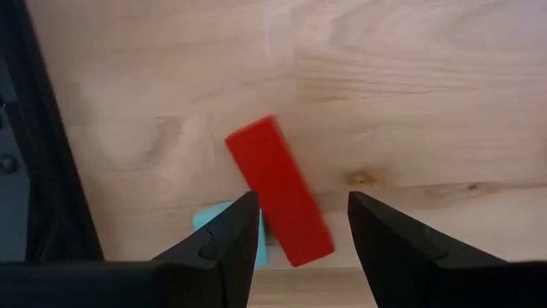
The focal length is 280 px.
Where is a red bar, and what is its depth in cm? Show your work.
Pixel: (278, 190)
Edge pixels: (247, 126), (314, 259)
Apparent size = √((314 - 247)² + (259 - 126)²) = 149 px
True size ≈ 7.8 cm
Distance = focal length · true size / apparent size = 280 · 7.8 / 149 = 14.7 cm
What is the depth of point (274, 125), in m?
0.13
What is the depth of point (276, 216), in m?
0.14
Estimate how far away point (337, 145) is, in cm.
14.1
